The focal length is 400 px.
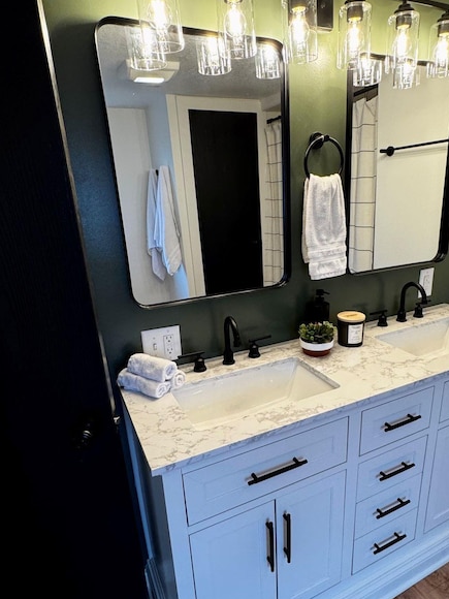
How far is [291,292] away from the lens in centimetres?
164

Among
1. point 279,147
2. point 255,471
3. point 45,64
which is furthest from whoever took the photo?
point 279,147

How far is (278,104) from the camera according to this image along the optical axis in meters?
1.48

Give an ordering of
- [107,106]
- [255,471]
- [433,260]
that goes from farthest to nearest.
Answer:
[433,260], [107,106], [255,471]

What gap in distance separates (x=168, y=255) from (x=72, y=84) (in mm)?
555

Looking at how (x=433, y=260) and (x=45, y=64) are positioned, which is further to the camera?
(x=433, y=260)

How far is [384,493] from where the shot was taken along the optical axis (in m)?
1.34

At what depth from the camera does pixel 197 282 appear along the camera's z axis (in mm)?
1480

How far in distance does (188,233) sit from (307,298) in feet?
1.89

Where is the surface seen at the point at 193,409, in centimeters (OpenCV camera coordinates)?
(-10, 37, 133)

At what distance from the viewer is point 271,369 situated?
57.9 inches

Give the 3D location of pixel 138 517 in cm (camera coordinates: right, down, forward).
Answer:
(-34, 88, 160)

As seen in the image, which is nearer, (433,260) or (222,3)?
(222,3)

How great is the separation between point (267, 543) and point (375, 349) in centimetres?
79

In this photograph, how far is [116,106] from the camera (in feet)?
4.23

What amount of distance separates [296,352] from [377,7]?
52.6 inches

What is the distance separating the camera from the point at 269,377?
1.47 m

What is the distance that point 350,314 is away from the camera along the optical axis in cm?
158

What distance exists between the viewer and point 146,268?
1.41m

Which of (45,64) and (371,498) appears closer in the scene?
(45,64)

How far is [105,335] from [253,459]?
2.16ft

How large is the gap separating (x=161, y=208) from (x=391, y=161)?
3.49ft

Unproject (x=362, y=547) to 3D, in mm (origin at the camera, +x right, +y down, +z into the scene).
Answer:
(503, 906, 1363)
